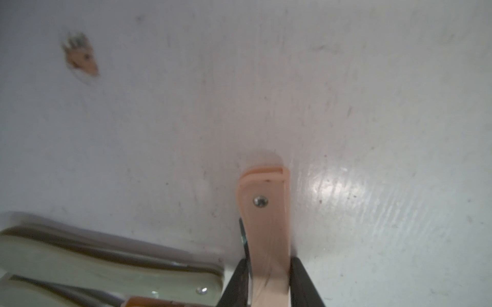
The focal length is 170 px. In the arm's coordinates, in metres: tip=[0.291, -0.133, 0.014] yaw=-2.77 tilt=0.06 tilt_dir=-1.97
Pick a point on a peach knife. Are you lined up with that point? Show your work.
Peach knife: at (266, 233)
Going straight down, the gripper lands at: (255, 257)
Gap right in the picture ≈ 0.004 m
Gap up in the picture ≈ 0.030 m
Picture right, in the arm's axes = (cos(yaw), sin(yaw)) = (cos(-2.77), sin(-2.77)) = (-0.932, -0.363)
Picture up, in the arm's axes = (-sin(yaw), cos(yaw)) = (0.363, -0.932)
Move = gap right × picture right + gap up × picture up = 0.004 × (-0.932, -0.363) + 0.030 × (0.363, -0.932) = (0.007, -0.029) m
New position = tip + move = (0.291, -0.133) + (0.007, -0.029) = (0.298, -0.162) m
Length of the move = √(0.007² + (-0.029)²) = 0.030 m
Lined up (within 0.02 m)? 0.030 ≥ 0.02, so no
